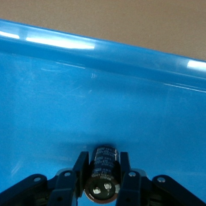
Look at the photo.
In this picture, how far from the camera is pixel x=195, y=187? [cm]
18.0 centimetres

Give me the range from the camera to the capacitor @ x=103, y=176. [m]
0.124 metres

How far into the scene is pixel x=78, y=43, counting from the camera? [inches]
4.9 inches

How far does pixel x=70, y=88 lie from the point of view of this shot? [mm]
159 millimetres

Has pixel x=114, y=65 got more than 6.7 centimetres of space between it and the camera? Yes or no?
yes

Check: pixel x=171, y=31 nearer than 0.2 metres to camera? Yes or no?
yes

